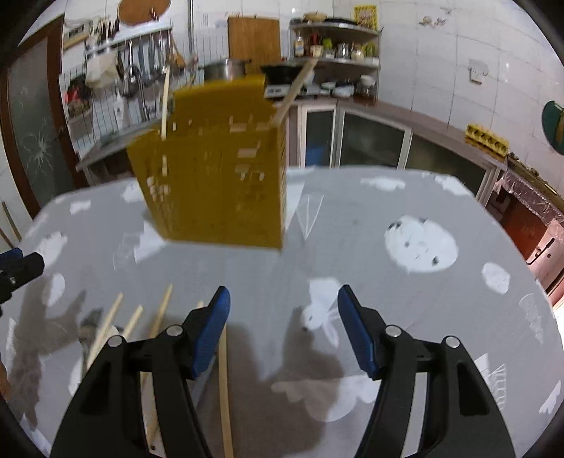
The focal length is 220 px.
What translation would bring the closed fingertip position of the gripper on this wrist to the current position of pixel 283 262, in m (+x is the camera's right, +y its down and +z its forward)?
(-0.001, -0.006, 0.084)

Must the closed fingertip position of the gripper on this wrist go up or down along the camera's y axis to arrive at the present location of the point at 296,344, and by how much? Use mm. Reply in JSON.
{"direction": "down", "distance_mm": 50}

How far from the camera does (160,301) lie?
0.18 meters

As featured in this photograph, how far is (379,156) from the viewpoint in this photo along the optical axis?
1.19 m

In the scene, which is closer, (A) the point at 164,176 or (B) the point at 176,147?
(B) the point at 176,147

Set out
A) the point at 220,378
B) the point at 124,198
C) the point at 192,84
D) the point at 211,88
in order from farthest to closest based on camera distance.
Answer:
the point at 192,84
the point at 124,198
the point at 211,88
the point at 220,378

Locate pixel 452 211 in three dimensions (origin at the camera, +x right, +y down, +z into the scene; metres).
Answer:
(0.275, -0.032, 0.274)

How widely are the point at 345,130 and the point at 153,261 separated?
4.681 feet

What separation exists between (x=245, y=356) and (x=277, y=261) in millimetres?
98

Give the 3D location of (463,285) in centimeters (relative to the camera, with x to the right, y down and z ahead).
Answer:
(20.1, 6.1, 17.4)

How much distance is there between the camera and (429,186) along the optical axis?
0.33 m

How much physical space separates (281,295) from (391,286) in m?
0.11

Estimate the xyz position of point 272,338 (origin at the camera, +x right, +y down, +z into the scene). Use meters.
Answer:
(-0.008, 0.083, 0.155)

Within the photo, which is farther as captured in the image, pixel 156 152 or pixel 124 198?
pixel 124 198

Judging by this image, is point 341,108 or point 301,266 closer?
point 301,266

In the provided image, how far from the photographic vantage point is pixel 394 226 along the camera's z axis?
0.25 meters

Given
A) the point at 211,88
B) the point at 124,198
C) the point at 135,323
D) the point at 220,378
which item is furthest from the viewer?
the point at 124,198

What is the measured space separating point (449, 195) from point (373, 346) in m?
0.38

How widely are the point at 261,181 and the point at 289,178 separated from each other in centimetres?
15.7

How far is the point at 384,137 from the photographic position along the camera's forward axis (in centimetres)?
108.7

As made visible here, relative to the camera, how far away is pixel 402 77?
3.845 ft

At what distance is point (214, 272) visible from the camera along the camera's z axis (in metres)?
0.20

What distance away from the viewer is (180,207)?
20.3cm

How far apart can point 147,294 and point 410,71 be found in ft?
6.25

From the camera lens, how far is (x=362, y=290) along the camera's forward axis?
0.18m

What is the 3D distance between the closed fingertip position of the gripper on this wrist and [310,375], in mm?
70

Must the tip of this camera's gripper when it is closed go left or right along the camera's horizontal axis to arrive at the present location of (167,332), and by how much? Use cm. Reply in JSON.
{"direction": "left", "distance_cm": 4.7}
